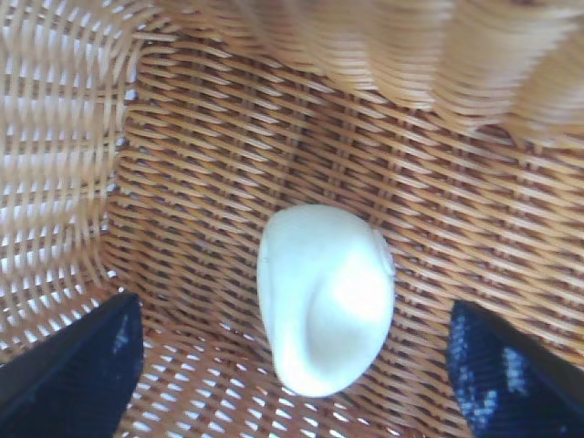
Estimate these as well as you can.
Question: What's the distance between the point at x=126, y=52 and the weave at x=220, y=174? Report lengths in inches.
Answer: 2.5 in.

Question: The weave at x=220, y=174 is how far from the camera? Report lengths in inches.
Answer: 7.8 in.

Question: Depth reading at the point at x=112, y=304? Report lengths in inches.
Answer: 4.3 in.

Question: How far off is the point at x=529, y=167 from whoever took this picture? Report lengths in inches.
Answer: 6.5 in.

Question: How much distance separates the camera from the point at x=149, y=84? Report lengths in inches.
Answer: 7.8 in.

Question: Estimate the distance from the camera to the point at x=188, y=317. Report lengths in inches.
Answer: 8.3 in.

